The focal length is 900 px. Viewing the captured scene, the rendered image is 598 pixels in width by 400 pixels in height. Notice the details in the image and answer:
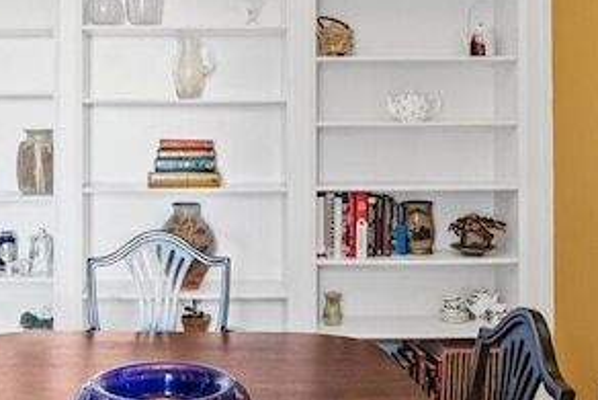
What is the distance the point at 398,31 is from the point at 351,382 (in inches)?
81.1

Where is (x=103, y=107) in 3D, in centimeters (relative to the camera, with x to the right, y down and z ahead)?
(-81, -38, 366)

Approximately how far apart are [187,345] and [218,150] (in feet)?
4.89

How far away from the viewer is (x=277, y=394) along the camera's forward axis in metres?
1.97

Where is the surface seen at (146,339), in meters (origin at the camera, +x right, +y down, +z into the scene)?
(-0.41, 0.37, 2.42)

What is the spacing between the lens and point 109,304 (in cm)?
374

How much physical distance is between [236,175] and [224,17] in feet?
2.15

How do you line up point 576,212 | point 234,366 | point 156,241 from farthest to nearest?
point 576,212
point 156,241
point 234,366

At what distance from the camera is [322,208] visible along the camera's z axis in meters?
3.58

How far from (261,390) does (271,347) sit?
362 mm

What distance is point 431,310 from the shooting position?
393 centimetres

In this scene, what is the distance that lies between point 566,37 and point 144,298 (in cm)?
181

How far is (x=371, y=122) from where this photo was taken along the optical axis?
374 cm

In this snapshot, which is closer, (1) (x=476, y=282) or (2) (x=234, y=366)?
(2) (x=234, y=366)

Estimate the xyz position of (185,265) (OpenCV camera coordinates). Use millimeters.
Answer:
(-353, 202, 2795)

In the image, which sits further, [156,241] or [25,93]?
[25,93]

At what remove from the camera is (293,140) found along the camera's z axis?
3482mm

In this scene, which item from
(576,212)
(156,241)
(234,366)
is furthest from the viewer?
(576,212)

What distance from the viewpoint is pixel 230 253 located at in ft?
12.4

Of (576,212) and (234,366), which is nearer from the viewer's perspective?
(234,366)

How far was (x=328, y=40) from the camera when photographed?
3574 mm

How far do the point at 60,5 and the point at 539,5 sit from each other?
183 cm

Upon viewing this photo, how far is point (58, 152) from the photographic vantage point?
11.1 feet
